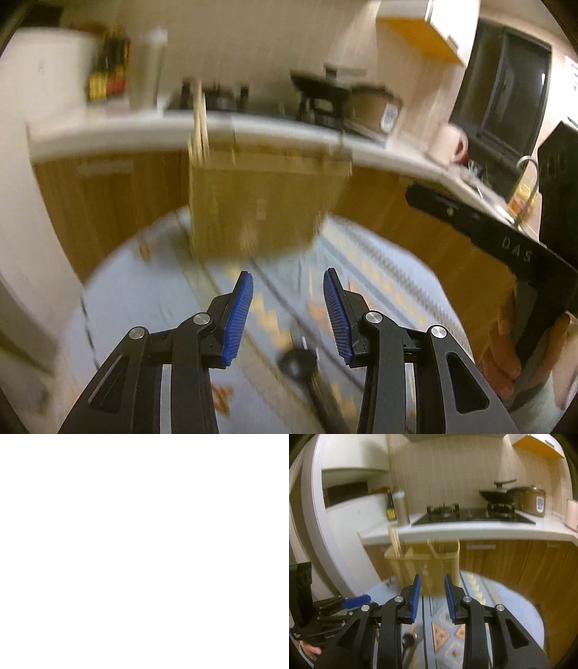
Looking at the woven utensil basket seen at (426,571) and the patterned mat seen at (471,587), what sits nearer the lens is the woven utensil basket.
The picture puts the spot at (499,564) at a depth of 516 mm.
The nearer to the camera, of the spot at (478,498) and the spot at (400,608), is the spot at (400,608).
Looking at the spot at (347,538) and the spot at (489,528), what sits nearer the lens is the spot at (489,528).
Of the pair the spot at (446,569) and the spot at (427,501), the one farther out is the spot at (427,501).
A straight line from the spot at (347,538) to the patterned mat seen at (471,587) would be 672 mm long.
